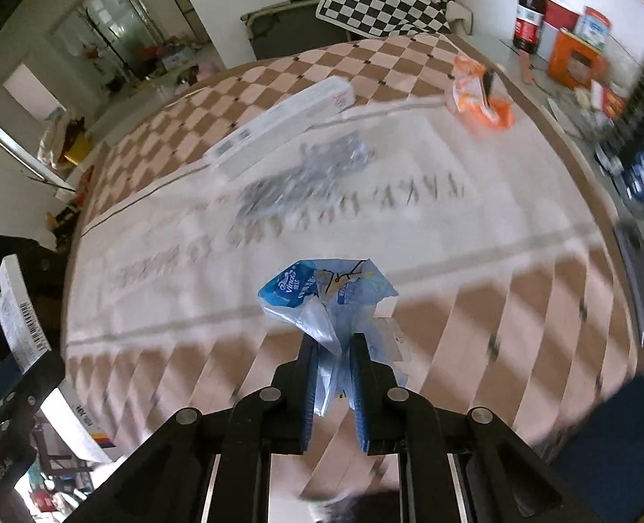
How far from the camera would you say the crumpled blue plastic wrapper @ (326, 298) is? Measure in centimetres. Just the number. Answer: 12.3
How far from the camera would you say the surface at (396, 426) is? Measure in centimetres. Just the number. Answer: 6.3
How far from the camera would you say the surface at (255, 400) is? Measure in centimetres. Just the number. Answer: 6.9
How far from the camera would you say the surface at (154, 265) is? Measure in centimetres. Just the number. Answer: 31.9
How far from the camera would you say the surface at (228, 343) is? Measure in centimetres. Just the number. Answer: 25.5
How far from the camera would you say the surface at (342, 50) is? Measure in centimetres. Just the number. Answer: 42.7
